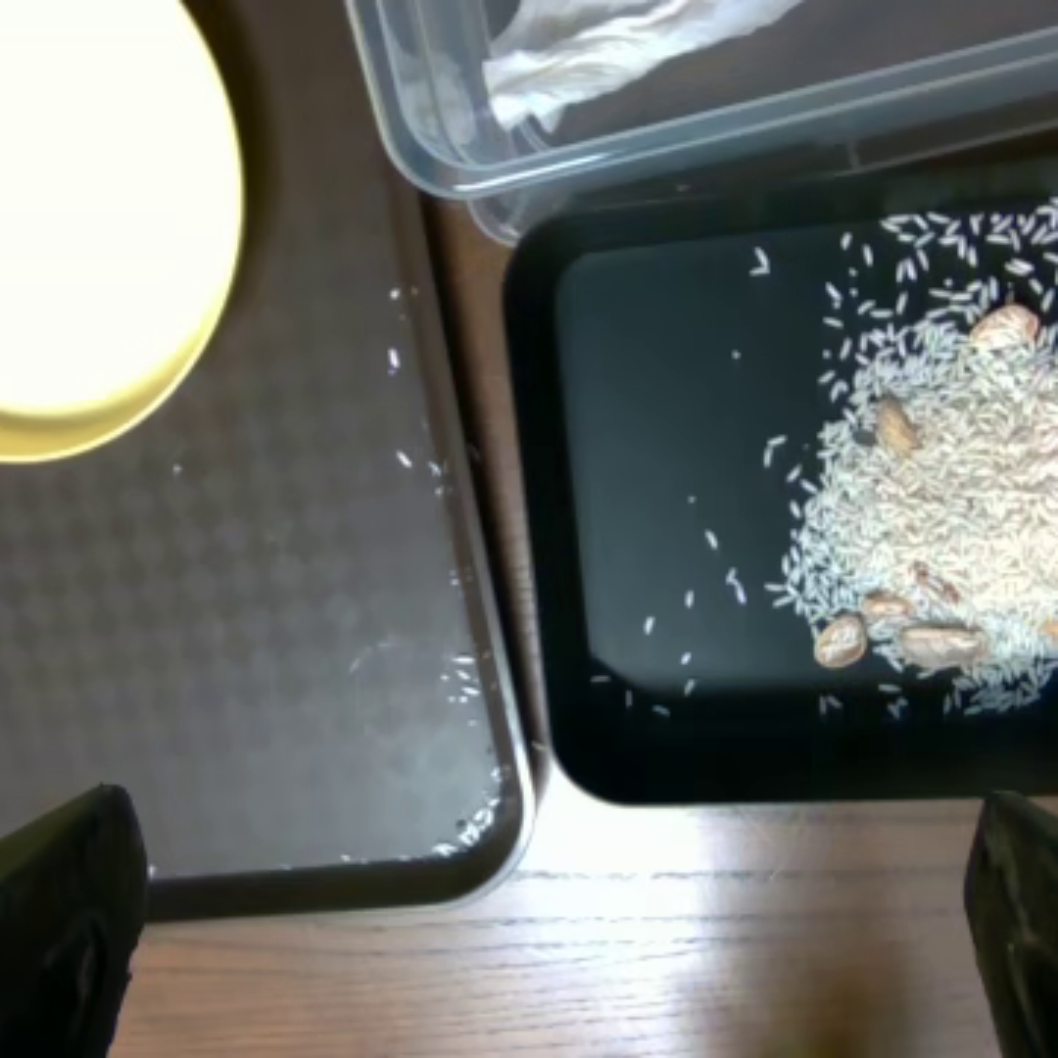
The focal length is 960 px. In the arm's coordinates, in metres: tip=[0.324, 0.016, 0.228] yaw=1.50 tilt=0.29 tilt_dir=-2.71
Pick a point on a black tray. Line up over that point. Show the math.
Black tray: pixel (648, 427)
Going straight down, the gripper lands at: (645, 505)
Offset right in the image ≈ 0.000 m
Offset up in the image ≈ 0.027 m
Image right, in the arm's axes = (cos(yaw), sin(yaw)) = (cos(1.50), sin(1.50)) = (0.071, 0.997)
Image up, in the arm's axes = (-sin(yaw), cos(yaw)) = (-0.997, 0.071)
Move = offset right × image right + offset up × image up = 0.000 × (0.071, 0.997) + 0.027 × (-0.997, 0.071) = (-0.027, 0.002) m
Goal = tip + move = (0.324, 0.016) + (-0.027, 0.002) = (0.297, 0.018) m
Distance to move = √((-0.027)² + 0.002²) = 0.027 m
Lined up to begin with (within 0.02 m)? 0.027 ≥ 0.02, so no
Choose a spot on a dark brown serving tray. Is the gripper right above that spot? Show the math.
Dark brown serving tray: pixel (177, 615)
Going straight down, the gripper lands at: (645, 505)
Offset right in the image ≈ -0.175 m
Offset up in the image ≈ -0.048 m
Image right, in the arm's axes = (cos(yaw), sin(yaw)) = (cos(1.50), sin(1.50)) = (0.071, 0.997)
Image up, in the arm's axes = (-sin(yaw), cos(yaw)) = (-0.997, 0.071)
Move = offset right × image right + offset up × image up = -0.175 × (0.071, 0.997) + (-0.048) × (-0.997, 0.071) = (0.035, -0.178) m
Goal = tip + move = (0.324, 0.016) + (0.035, -0.178) = (0.359, -0.162) m
Distance to move = √(0.035² + (-0.178)²) = 0.181 m
Lined up (within 0.02 m)? 0.181 ≥ 0.02, so no
